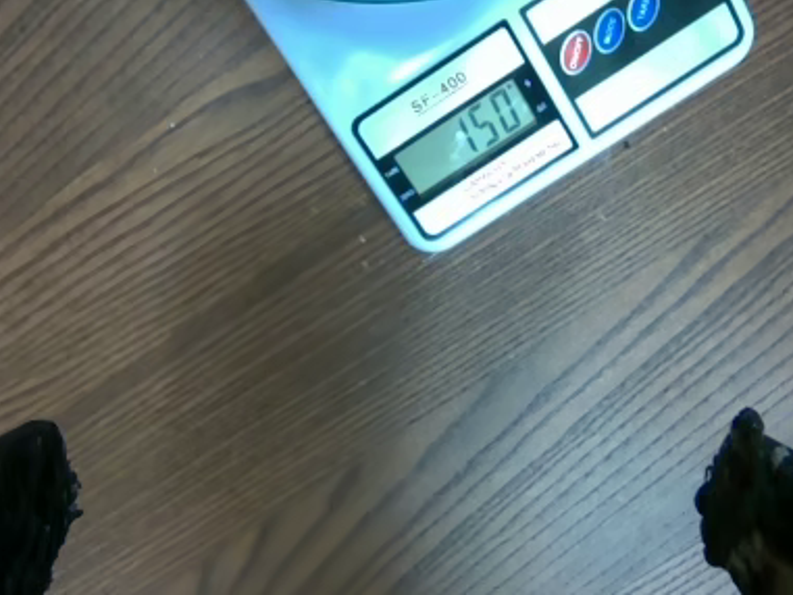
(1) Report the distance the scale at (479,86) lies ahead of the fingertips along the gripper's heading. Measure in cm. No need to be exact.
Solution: approx. 17 centimetres
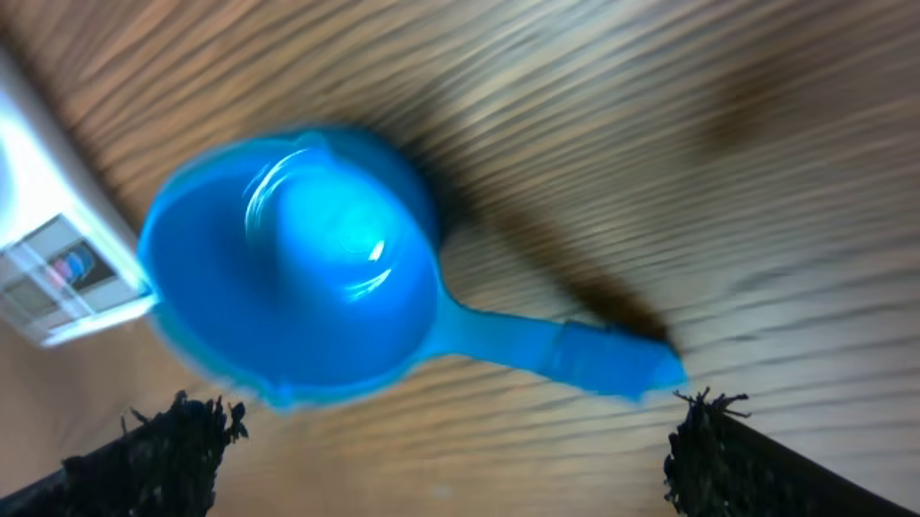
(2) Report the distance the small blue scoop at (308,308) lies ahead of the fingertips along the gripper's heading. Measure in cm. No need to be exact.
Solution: approx. 8 centimetres
